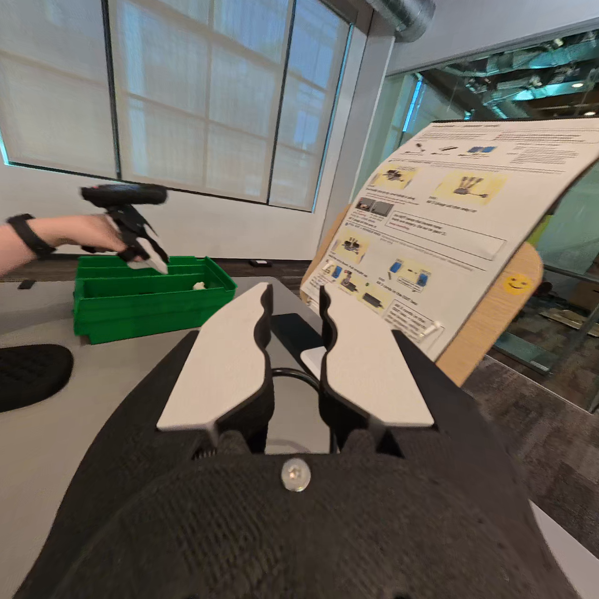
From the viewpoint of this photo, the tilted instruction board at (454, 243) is 0.3 m away.
